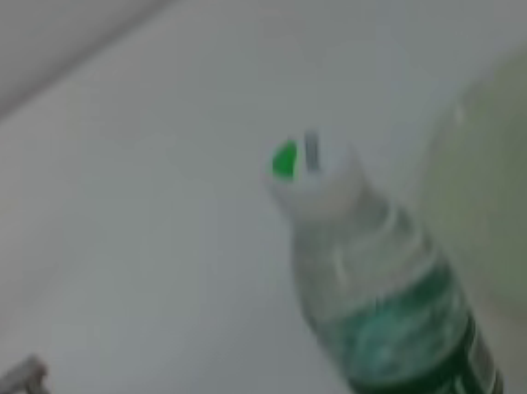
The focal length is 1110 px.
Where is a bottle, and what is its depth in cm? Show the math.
Location: (386, 310)
Endpoints: (321, 345), (451, 268)
Size in the image = sqrt((451 - 321)^2 + (345 - 268)^2) = 151 px
True size ≈ 5.7 cm
Depth = focal length * true size / size in the image = 1110 * 5.7 / 151 = 41.9 cm
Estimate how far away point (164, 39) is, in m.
0.82
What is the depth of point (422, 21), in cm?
73.1
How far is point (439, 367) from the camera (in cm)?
41.9
